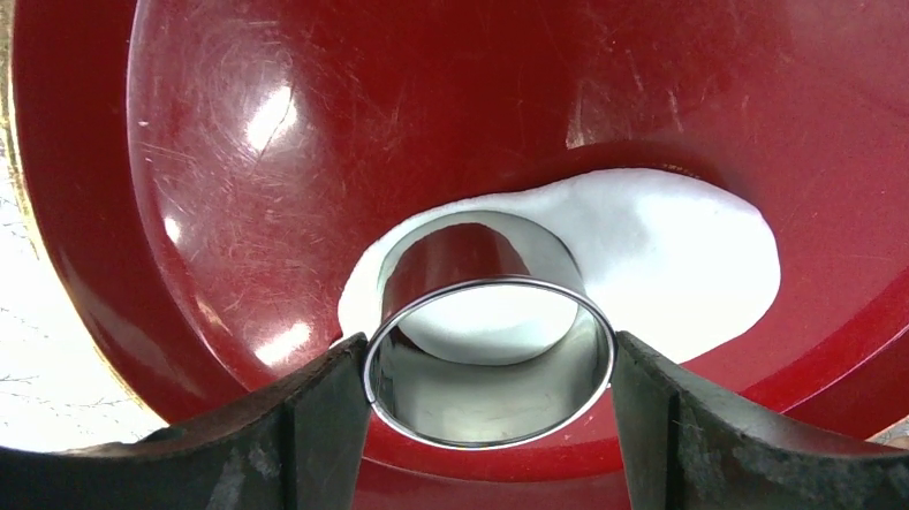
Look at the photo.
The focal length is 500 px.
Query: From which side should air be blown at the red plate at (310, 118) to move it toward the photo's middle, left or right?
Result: Left.
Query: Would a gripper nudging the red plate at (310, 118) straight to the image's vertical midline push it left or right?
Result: Right.
